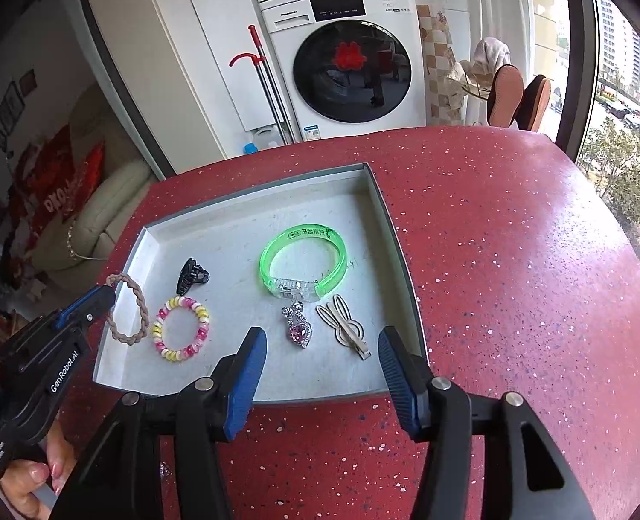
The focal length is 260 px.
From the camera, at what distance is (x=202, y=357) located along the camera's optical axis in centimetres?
19.6

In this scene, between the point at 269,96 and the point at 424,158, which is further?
the point at 269,96

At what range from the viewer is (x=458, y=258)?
204mm

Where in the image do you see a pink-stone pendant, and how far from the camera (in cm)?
(298, 328), 18.6 cm

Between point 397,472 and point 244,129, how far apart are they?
53.74 inches

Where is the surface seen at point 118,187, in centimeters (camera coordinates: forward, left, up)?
(79.3, 80.3, 29.7)

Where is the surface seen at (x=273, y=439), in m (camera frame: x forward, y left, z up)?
(0.150, 0.033, -0.124)

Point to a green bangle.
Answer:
[303,236]

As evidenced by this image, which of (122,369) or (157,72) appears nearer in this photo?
(122,369)

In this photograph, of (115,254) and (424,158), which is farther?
(115,254)

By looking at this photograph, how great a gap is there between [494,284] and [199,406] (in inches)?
8.50

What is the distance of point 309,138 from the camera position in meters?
1.178

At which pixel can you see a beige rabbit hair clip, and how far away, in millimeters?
(343, 324), 186 millimeters

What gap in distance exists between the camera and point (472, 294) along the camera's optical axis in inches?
7.15

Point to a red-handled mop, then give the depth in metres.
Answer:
[264,83], 0.783 metres

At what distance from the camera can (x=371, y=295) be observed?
0.651 ft

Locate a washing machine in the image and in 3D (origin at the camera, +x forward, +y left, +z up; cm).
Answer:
[350,66], at (86.3, -12.2, 80.1)

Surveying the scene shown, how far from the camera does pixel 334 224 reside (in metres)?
0.254

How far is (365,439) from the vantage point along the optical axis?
0.139 metres

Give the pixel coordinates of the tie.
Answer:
(143,305)

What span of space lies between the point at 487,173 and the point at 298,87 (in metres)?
0.997

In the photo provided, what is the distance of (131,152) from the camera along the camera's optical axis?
0.969 m

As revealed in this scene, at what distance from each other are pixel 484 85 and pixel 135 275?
107.0 cm
